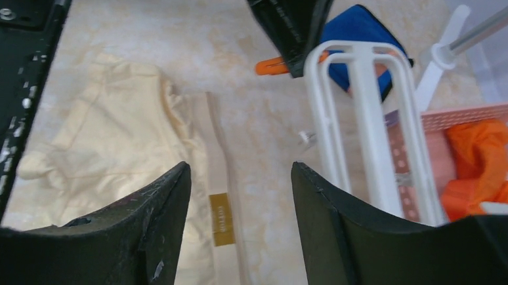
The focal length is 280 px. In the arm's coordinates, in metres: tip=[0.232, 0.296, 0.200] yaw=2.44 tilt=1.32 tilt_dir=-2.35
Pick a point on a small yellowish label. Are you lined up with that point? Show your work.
Small yellowish label: at (222, 219)
Going straight down, the gripper lands at: (198, 216)
Error right in the image ~ 0.027 m
Error up in the image ~ -0.002 m
Image right, in the arm's axes = (cos(yaw), sin(yaw)) = (cos(2.44), sin(2.44)) = (-0.764, 0.645)
Image up, in the arm's axes = (-sin(yaw), cos(yaw)) = (-0.645, -0.764)
Move = error right * image right + error up * image up = 0.027 * (-0.764, 0.645) + (-0.002) * (-0.645, -0.764) = (-0.019, 0.019) m
New position = tip + move = (0.232, 0.296) + (-0.019, 0.019) = (0.213, 0.315) m
Length of the move = sqrt((-0.019)**2 + 0.019**2) = 0.027 m
Lined up (within 0.02 m)? 0.027 >= 0.02, so no
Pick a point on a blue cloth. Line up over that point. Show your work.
Blue cloth: at (356, 25)
Going straight down, the gripper lands at: (198, 216)
Error right in the image ~ 0.236 m
Error up in the image ~ 0.317 m
Image right, in the arm's axes = (cos(yaw), sin(yaw)) = (cos(2.44), sin(2.44)) = (-0.764, 0.645)
Image up, in the arm's axes = (-sin(yaw), cos(yaw)) = (-0.645, -0.764)
Move = error right * image right + error up * image up = 0.236 * (-0.764, 0.645) + 0.317 * (-0.645, -0.764) = (-0.385, -0.090) m
New position = tip + move = (0.232, 0.296) + (-0.385, -0.090) = (-0.153, 0.206) m
Length of the move = sqrt((-0.385)**2 + (-0.090)**2) = 0.395 m
Lined up before the move (within 0.02 m)? 0.395 >= 0.02, so no
